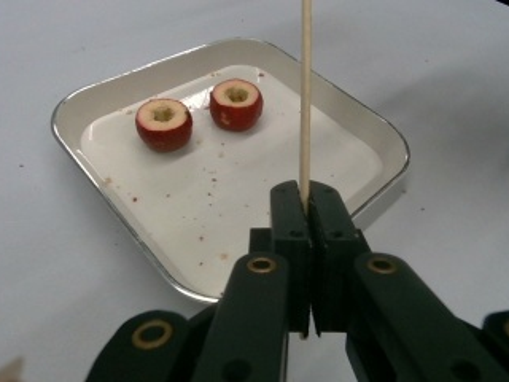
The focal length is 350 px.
If you cut the photo in half but wanted to keep the fruit at column 163, row 120, which half would you keep, right or left? Return JSON.
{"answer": "left"}
If the image were mistakenly rotated 180 degrees, which side of centre would the fruit at column 163, row 120 land on, left or right? Return JSON.
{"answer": "right"}
